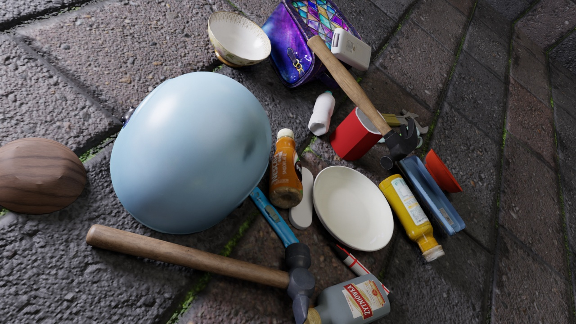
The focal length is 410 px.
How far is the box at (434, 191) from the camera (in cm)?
94.3
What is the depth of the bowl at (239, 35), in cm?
88.6
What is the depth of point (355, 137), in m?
0.861
